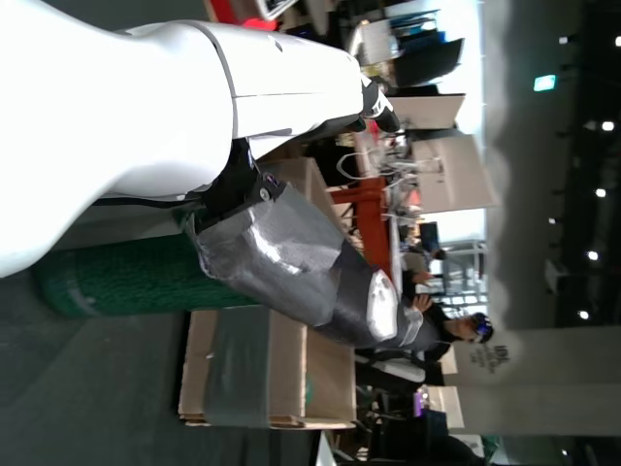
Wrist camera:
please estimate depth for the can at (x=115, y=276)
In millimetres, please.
173 millimetres

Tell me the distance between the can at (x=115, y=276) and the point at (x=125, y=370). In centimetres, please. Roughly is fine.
9 centimetres

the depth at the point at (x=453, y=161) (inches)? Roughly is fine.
71 inches

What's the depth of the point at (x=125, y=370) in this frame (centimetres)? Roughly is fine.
23 centimetres

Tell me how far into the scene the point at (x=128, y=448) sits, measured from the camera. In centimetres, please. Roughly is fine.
23 centimetres

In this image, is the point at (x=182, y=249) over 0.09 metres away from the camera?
yes

